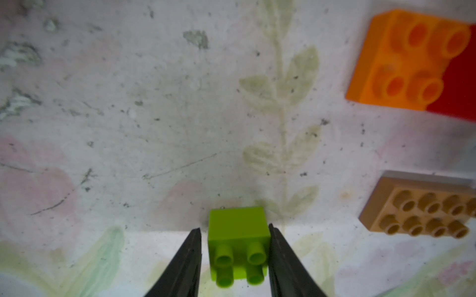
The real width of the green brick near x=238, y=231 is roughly 0.030 meters.
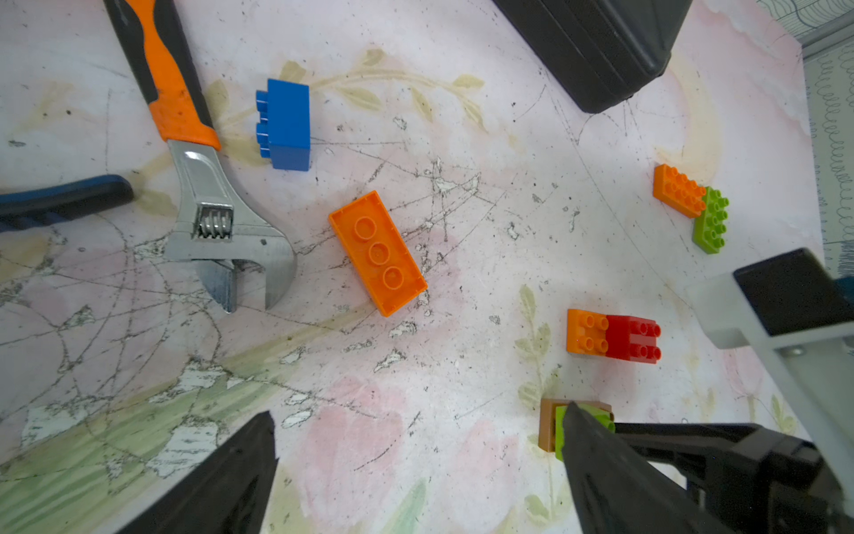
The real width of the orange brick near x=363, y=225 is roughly 0.032 meters.
